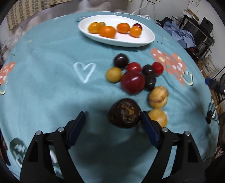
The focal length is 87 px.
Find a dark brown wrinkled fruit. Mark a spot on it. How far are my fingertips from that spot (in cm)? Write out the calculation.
Where the fingertips would meet: at (112, 111), depth ≈ 13.1 cm
Dark brown wrinkled fruit: at (125, 113), depth ≈ 11.0 cm
Forward = object depth − fingertip depth = 11.0 − 13.1 = -2.1 cm
Right of the fingertips ≈ 1.7 cm
Down from the fingertips ≈ -0.3 cm
Distance = √(forward² + right² + down²) = √((-2.1)² + 1.7² + (-0.3)²) = 2.7 cm
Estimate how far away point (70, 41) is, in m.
0.194
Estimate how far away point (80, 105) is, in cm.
12.6
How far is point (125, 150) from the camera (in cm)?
10.3
